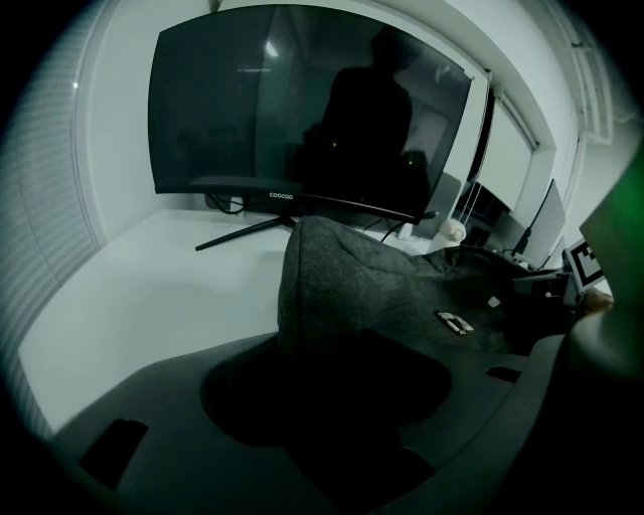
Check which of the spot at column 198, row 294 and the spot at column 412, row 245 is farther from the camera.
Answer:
The spot at column 412, row 245 is further.
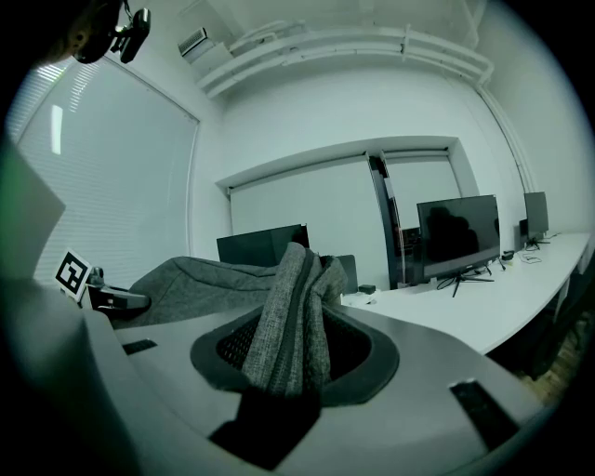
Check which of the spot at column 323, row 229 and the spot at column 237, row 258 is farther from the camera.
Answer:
The spot at column 323, row 229 is further.
